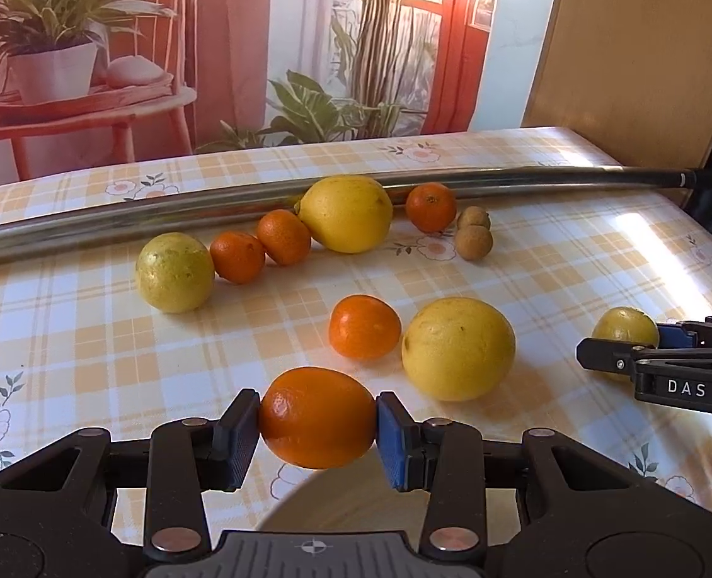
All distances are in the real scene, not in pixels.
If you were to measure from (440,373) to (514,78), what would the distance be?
1.163m

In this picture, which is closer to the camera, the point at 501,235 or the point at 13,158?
the point at 501,235

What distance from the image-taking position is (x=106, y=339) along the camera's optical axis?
0.808ft

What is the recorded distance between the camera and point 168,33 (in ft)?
1.881

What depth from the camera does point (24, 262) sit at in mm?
279

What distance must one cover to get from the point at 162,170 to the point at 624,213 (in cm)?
47.7

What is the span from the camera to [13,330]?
23.6cm

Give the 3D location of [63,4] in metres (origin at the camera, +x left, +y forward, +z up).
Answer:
(0.394, 0.472, 0.400)

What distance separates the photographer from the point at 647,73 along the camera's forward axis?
557mm

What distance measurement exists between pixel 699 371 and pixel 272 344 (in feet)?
0.757

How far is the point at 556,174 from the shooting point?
43.8cm

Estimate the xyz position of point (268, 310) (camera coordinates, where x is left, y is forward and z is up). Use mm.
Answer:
(53, 283, -13)

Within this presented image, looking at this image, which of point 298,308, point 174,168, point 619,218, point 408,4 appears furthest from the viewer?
point 408,4

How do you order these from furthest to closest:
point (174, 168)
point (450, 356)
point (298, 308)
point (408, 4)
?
1. point (408, 4)
2. point (174, 168)
3. point (298, 308)
4. point (450, 356)

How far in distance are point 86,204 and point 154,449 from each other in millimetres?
332

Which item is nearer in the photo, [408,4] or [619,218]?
[619,218]

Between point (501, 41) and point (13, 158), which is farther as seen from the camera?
point (501, 41)

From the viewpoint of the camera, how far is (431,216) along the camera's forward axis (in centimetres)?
35.2

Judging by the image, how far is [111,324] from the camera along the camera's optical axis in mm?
255

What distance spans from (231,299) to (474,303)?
14.5cm

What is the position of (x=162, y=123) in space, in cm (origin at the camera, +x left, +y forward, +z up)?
(29.8, 66.3, 26.1)

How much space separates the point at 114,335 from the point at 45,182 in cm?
23.2

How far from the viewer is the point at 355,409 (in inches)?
5.47
